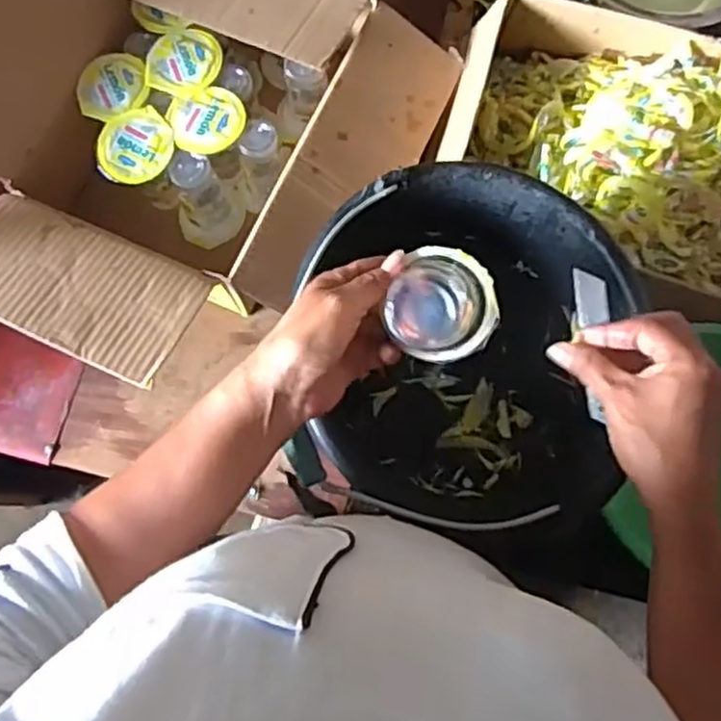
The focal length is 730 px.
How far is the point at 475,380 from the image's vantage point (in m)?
0.648

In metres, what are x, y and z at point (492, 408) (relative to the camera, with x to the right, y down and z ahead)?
(0.111, 0.036, 0.646)

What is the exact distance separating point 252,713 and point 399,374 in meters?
0.398

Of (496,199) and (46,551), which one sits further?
(496,199)

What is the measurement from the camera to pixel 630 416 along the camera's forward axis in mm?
454

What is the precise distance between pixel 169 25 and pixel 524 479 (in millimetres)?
548

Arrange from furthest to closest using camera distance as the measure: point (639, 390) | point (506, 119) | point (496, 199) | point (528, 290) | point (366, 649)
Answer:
point (506, 119) → point (528, 290) → point (496, 199) → point (639, 390) → point (366, 649)

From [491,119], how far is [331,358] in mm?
439

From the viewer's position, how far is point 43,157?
0.685 meters

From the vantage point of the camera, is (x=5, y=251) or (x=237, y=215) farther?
(x=237, y=215)

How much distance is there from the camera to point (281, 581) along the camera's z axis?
0.998ft

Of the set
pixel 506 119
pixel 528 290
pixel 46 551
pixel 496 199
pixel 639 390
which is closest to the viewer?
pixel 46 551

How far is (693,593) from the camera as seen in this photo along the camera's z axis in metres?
0.429

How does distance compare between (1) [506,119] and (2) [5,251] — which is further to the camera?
(1) [506,119]

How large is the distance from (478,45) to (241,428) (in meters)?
0.501

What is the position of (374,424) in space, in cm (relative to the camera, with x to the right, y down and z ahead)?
(1.1, 5.0, 64.1)

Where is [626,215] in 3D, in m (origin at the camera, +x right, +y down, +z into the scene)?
(0.255, -0.143, 0.707)

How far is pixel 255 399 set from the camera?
43.6 cm

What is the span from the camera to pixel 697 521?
1.420 feet

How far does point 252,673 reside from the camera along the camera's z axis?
27.4cm

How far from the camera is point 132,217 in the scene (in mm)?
832

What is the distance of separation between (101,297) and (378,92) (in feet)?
1.096

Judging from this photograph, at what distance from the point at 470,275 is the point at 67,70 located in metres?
0.470
